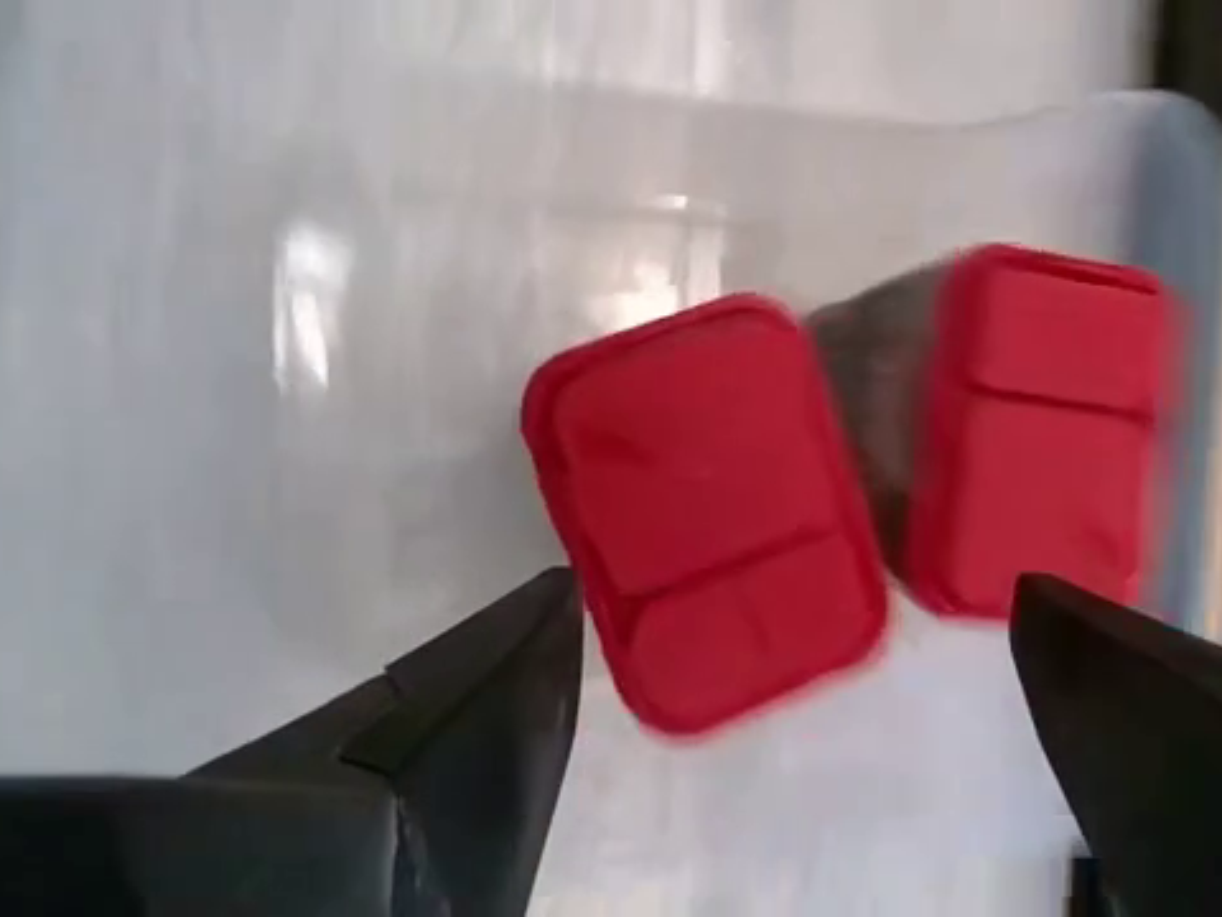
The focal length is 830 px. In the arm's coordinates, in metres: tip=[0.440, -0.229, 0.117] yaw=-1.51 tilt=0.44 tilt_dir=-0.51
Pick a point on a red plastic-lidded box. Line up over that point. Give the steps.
Red plastic-lidded box: pixel (706, 510)
Where the gripper would land: (744, 578)
Error right in the picture ≈ -0.006 m
Error up in the picture ≈ 0.010 m
Picture right, in the arm's axes = (cos(yaw), sin(yaw)) = (cos(-1.51), sin(-1.51)) = (0.061, -0.998)
Picture up, in the arm's axes = (-sin(yaw), cos(yaw)) = (0.998, 0.061)
Move = error right × picture right + error up × picture up = -0.006 × (0.061, -0.998) + 0.010 × (0.998, 0.061) = (0.010, 0.007) m
New position = tip + move = (0.440, -0.229) + (0.010, 0.007) = (0.450, -0.222) m
Length of the move = √(0.010² + 0.007²) = 0.012 m
Lined up before moving (within 0.02 m)? 0.012 < 0.02, so yes
